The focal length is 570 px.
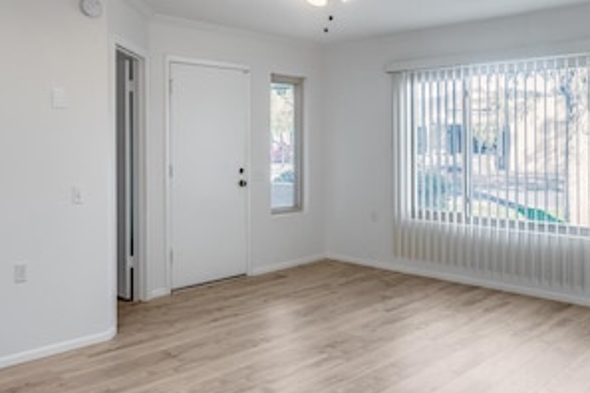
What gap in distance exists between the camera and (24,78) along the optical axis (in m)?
3.40

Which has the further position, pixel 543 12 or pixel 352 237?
pixel 352 237

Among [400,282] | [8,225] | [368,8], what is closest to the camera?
[8,225]

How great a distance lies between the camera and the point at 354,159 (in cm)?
637

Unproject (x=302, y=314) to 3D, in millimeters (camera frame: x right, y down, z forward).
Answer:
(43, 919, 4659)

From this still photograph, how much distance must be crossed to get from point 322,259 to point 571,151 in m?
2.90

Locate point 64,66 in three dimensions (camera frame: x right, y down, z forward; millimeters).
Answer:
(-1534, -867, 3572)

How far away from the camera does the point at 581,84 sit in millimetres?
4806

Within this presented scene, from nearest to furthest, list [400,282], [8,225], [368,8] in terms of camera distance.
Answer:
[8,225] → [368,8] → [400,282]

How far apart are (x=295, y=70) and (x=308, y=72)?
0.24m

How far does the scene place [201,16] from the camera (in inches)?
193

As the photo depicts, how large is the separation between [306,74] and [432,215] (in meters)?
2.05

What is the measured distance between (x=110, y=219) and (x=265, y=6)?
211 cm

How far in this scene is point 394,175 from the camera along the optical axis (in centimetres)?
602

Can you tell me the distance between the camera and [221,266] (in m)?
5.63

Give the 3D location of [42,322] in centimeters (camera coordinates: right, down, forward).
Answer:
(-164, 80, 364)

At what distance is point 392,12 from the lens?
4835 millimetres

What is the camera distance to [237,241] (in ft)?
18.9

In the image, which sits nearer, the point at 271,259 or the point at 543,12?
the point at 543,12

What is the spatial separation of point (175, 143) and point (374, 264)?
262cm

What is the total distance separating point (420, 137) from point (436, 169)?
1.17 ft

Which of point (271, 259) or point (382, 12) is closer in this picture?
point (382, 12)

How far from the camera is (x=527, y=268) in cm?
529
